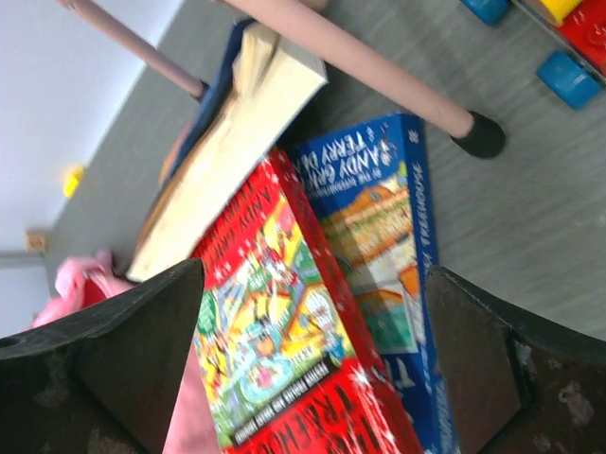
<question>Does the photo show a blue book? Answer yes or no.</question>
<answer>yes</answer>
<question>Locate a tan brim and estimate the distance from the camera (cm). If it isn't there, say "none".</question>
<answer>none</answer>
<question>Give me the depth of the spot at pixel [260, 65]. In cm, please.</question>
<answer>20.4 centimeters</answer>
